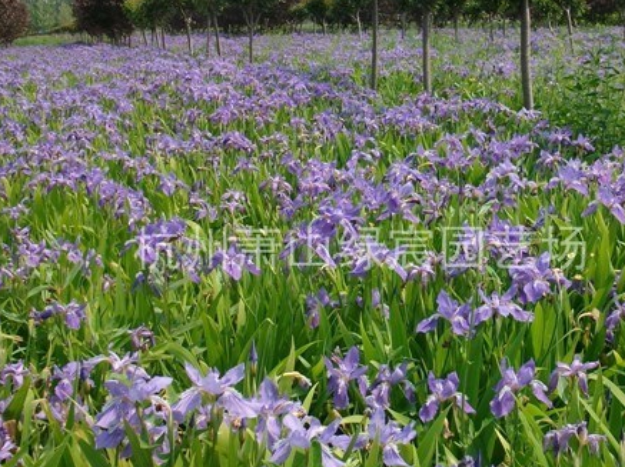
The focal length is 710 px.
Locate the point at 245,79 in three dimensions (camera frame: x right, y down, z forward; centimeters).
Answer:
(-103, -239, 1115)

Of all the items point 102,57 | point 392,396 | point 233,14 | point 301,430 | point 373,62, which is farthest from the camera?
point 233,14

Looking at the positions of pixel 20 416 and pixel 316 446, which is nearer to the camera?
pixel 316 446

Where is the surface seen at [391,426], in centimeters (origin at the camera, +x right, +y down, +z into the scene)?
(20, 48, 174)

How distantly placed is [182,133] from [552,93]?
499 centimetres

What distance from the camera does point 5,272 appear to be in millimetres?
3232

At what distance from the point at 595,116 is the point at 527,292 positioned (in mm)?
5005

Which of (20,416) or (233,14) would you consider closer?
(20,416)

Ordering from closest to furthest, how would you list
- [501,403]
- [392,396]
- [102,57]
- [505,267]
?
[501,403]
[392,396]
[505,267]
[102,57]

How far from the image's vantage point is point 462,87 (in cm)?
1019

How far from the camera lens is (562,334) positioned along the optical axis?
8.45 feet

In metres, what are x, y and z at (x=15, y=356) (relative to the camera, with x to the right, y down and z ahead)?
(-1.26, 0.53, 3.09)

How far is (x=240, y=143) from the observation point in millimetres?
5823

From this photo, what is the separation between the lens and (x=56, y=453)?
163 centimetres

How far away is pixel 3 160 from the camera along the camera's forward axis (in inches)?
239

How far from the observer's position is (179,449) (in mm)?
1806

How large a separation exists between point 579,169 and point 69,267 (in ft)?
9.25

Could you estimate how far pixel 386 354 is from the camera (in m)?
2.49

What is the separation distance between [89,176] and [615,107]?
16.1ft

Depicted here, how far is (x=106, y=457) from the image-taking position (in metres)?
1.89

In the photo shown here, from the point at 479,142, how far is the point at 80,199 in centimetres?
295

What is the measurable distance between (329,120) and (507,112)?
1.69m
